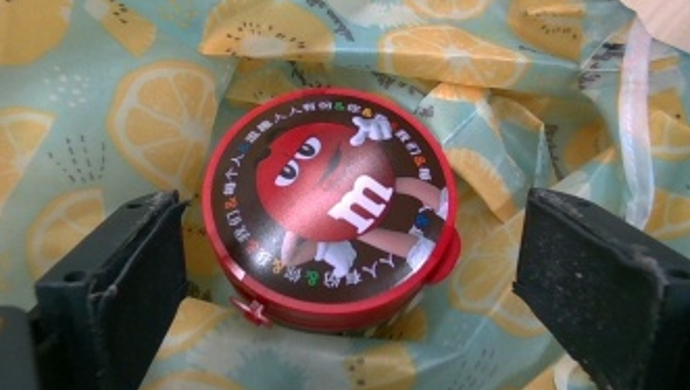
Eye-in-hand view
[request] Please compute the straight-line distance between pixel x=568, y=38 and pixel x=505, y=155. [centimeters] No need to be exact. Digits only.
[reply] 4
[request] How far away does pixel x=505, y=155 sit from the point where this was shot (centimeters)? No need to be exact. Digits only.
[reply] 17
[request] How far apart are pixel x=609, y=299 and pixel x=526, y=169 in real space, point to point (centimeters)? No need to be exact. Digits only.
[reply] 11
